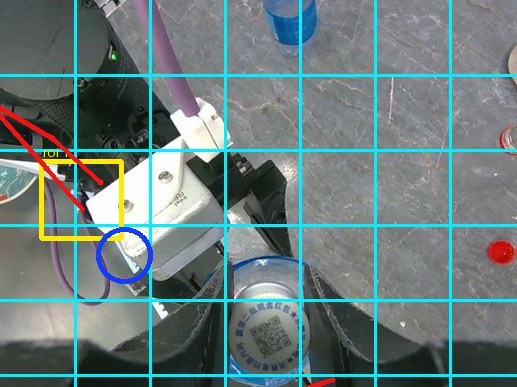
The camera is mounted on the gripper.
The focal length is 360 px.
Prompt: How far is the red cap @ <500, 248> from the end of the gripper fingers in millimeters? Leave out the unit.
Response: 434

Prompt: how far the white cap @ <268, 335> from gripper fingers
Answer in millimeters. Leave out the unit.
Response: 37

